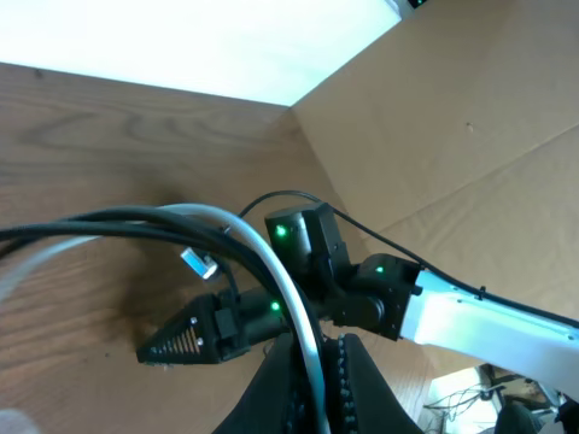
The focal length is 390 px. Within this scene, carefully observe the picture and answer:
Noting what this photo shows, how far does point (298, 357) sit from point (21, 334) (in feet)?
1.270

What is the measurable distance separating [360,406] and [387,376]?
0.826m

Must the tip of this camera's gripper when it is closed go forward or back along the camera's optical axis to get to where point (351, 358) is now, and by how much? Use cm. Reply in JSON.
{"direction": "back", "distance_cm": 1.8}

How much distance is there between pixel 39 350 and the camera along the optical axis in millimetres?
378

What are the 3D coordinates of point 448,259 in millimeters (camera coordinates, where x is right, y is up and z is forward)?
(389, -105, 930)

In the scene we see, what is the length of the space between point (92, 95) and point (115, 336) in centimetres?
33.9

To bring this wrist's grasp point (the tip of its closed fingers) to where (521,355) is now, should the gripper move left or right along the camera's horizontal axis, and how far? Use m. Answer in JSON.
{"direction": "right", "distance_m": 0.197}

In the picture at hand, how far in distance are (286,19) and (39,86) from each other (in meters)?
0.398

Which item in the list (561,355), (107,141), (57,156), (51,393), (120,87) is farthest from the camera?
(120,87)

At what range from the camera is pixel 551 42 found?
2.479ft

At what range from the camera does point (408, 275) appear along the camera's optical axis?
37.8 cm

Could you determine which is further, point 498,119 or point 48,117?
point 498,119

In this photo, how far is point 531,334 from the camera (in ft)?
1.050

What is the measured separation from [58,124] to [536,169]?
0.876 metres

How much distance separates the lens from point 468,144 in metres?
0.865

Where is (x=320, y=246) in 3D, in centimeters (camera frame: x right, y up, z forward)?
(3.2, -3.0, 39.7)

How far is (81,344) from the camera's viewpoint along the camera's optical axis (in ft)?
1.335

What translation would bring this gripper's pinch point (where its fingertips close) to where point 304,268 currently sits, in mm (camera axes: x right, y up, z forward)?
(9, -19, 309)

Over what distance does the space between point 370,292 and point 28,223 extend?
1.174 ft

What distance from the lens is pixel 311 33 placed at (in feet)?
2.517

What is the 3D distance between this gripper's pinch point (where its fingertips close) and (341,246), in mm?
329

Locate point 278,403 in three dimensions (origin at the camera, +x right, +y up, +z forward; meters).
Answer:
(-0.002, -0.030, 0.063)

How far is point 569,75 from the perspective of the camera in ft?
2.462

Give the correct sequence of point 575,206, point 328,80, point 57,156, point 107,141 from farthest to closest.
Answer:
point 328,80 > point 575,206 > point 107,141 > point 57,156

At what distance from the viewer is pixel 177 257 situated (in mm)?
549

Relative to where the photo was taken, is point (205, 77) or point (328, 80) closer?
point (205, 77)
